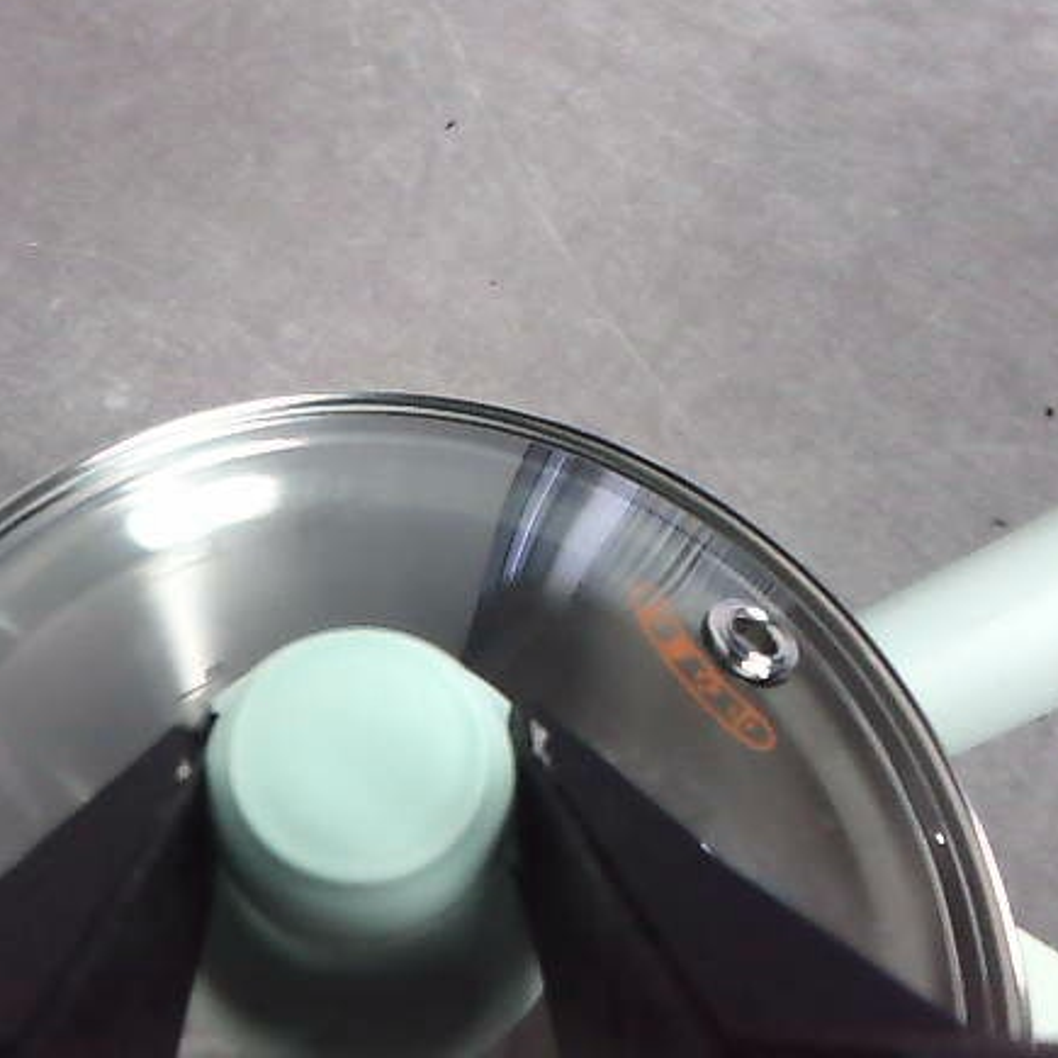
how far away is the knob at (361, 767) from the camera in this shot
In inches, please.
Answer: Around 4.2 in.
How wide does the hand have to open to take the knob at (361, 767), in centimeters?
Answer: 2.9 cm or so.
